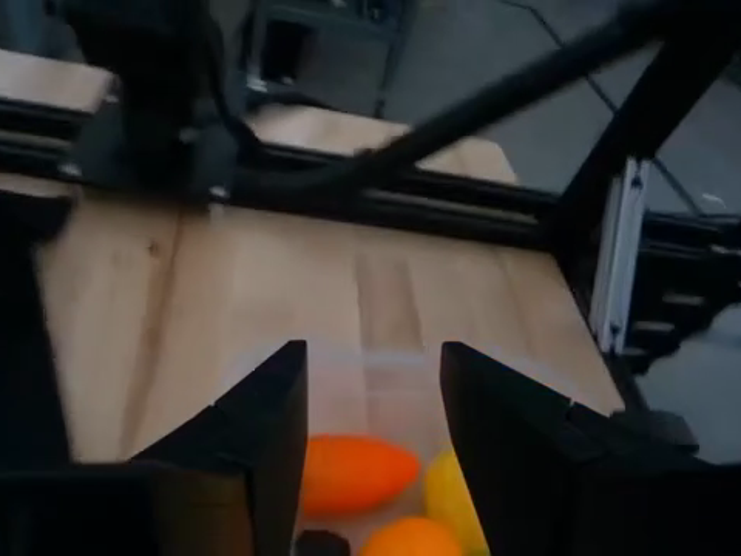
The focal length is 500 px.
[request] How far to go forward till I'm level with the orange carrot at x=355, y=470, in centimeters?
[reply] 9.7cm
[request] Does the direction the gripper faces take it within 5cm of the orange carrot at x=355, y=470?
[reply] nope
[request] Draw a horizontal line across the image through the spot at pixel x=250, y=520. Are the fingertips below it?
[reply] nope
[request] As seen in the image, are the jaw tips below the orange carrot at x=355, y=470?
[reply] nope
